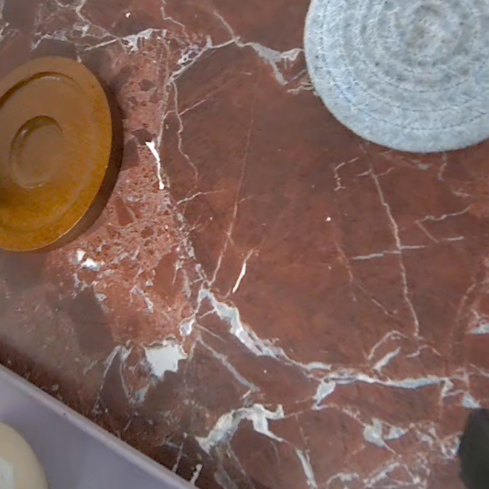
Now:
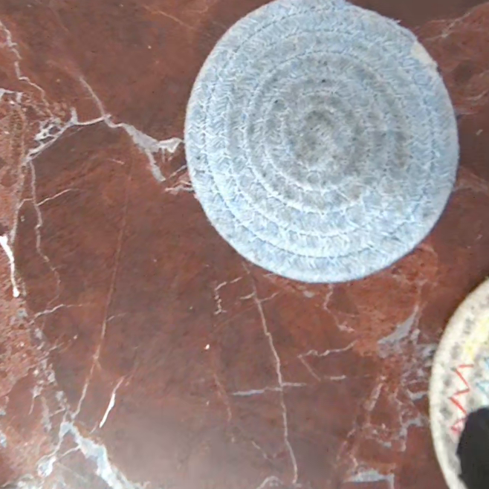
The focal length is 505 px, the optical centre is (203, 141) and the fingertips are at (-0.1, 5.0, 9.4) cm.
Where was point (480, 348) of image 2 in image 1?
out of view
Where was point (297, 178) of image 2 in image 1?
[407, 63]
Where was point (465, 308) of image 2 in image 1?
out of view
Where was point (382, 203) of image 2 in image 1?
out of view
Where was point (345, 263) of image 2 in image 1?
[457, 131]
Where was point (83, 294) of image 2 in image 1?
[218, 182]
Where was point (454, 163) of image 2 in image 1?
out of view
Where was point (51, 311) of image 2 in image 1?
[191, 198]
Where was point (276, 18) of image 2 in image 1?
out of view
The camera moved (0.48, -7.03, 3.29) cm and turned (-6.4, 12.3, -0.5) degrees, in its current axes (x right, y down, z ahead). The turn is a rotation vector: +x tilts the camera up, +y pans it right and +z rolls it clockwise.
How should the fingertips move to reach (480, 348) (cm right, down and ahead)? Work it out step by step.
Same point in image 1: out of view, so can't triangulate
Depth by eye ≈ 17.7 cm
Right of the camera ≈ 9.8 cm
Down from the camera ≈ 6.8 cm
From the fingertips = (right, down, depth) − fingertips = (9.8, 6.8, 17.7) − (-0.1, 5.0, 9.4) = (9.9, 1.8, 8.3) cm
Between the fingers? no
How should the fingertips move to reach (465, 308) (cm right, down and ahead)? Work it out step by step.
Same point in image 1: out of view, so can't triangulate
Depth by eye ≈ 18.0 cm
Right of the camera ≈ 9.4 cm
Down from the camera ≈ 5.6 cm
From the fingertips = (right, down, depth) − fingertips = (9.4, 5.6, 18.0) − (-0.1, 5.0, 9.4) = (9.5, 0.6, 8.6) cm
Between the fingers? no
